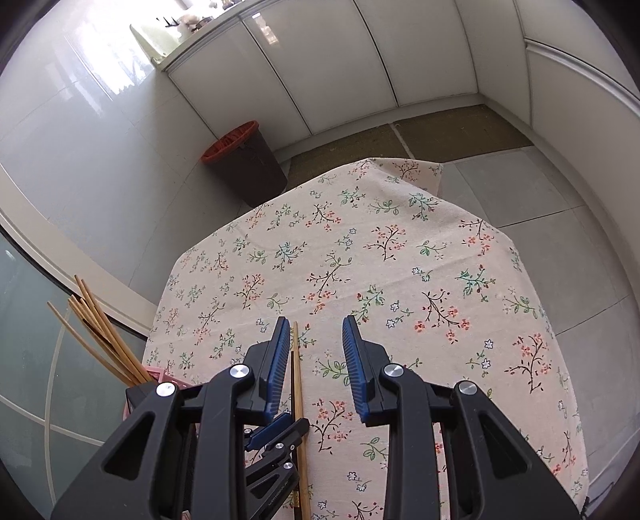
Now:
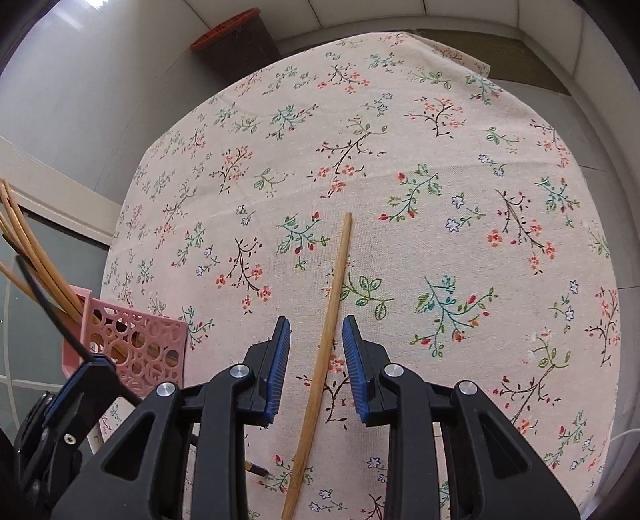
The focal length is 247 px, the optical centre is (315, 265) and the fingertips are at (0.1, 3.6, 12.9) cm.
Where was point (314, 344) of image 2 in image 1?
[309, 403]
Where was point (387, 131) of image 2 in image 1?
[351, 262]
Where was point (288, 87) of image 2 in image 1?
[285, 225]
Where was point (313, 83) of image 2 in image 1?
[302, 222]
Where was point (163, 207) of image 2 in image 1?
[198, 314]
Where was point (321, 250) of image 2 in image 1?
[311, 347]
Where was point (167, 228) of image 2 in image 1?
[204, 331]
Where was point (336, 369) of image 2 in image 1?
[323, 416]
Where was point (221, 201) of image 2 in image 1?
[244, 315]
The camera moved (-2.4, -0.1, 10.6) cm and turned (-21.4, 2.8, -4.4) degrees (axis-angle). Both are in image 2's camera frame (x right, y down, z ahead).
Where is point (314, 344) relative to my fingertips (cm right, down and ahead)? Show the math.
Match in image 1: (309, 403)
Lens distortion: too large to triangulate
Depth: about 14.9 cm
Right of the camera: about -0.1 cm
Down from the camera: about 5.0 cm
Offset = (right, down, depth) - fingertips = (-0.1, 5.0, 14.9) - (0.1, 3.6, 12.9) = (-0.2, 1.4, 2.0) cm
Between the fingers? no
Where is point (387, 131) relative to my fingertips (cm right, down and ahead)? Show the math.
Match in image 1: (351, 262)
Lens distortion: too large to triangulate
Depth: about 17.2 cm
Right of the camera: about 5.7 cm
Down from the camera: about -10.8 cm
Offset = (right, down, depth) - fingertips = (5.7, -10.8, 17.2) - (0.1, 3.6, 12.9) = (5.6, -14.4, 4.3) cm
Between the fingers? no
